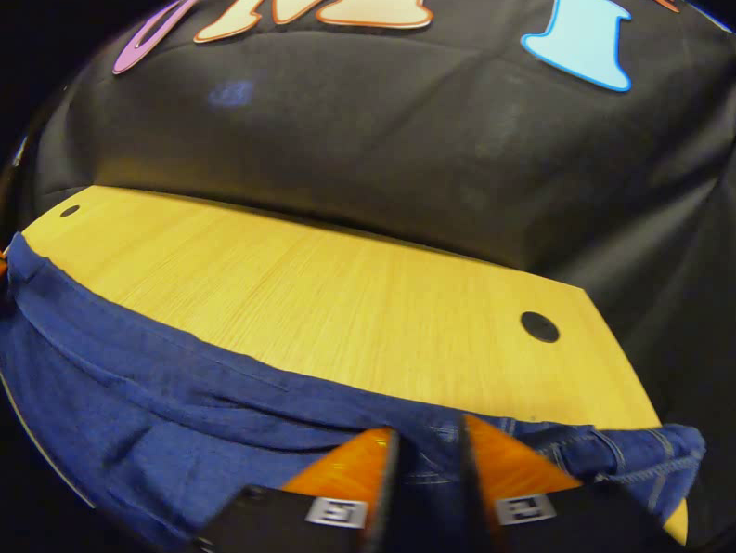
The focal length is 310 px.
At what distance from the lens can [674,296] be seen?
38.1cm

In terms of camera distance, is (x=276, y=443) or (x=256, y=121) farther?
(x=256, y=121)

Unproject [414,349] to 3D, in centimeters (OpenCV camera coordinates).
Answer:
(4.0, 7.4, 25.5)

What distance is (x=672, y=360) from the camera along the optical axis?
0.36m

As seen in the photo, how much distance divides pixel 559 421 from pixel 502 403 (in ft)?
0.20

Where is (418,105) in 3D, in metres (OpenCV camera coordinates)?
(0.044, -0.220, 0.281)

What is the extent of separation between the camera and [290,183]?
0.39 metres

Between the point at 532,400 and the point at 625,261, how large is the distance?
43.5 centimetres

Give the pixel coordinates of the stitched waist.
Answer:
(626, 455)

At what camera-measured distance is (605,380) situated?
0.791 feet

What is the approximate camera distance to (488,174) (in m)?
0.33

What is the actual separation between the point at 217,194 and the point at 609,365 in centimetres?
62.8

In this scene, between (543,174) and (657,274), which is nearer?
(543,174)

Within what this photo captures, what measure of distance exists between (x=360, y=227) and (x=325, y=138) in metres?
0.15

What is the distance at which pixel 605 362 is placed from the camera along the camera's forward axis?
0.886 ft

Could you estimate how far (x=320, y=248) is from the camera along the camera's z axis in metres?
0.37

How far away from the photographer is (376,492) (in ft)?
0.23
